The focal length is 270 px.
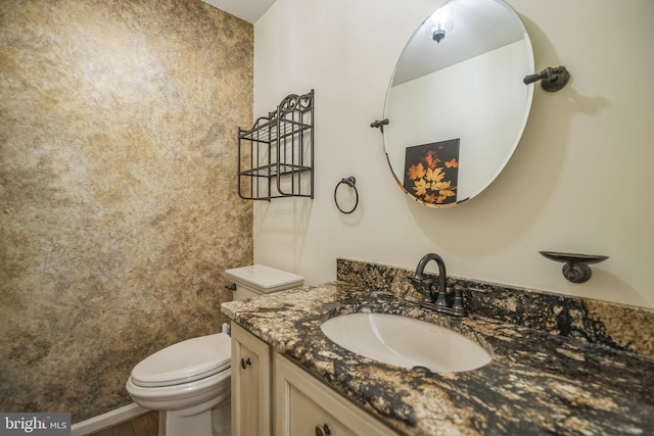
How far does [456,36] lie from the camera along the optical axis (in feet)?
2.99

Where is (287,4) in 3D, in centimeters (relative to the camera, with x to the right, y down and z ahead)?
(-25, -135, 171)

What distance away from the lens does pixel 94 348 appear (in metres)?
1.48

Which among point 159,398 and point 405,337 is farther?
point 159,398

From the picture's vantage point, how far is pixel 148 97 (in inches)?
64.0

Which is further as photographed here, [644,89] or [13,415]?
[13,415]

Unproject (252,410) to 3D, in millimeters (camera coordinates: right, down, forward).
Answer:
(-238, 621, 868)

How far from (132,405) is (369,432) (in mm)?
1763

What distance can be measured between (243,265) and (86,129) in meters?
1.21

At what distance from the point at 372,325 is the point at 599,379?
552 millimetres

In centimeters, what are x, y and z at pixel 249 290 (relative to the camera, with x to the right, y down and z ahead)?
(-44, 41, 154)

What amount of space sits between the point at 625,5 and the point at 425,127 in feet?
1.73

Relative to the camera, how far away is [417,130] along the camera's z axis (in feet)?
3.35

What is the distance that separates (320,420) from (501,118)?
953 mm

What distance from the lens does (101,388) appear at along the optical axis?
1.50 m

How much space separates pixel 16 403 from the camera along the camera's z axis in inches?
51.4

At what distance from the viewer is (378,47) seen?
1166 mm

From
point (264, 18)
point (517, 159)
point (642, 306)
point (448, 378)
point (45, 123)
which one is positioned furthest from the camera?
point (264, 18)

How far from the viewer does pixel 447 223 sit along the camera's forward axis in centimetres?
97

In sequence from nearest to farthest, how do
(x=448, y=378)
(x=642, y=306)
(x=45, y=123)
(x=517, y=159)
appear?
(x=448, y=378) → (x=642, y=306) → (x=517, y=159) → (x=45, y=123)

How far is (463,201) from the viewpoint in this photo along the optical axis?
34.9 inches

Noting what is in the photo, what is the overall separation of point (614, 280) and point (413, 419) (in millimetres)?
638

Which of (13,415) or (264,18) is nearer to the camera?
(13,415)
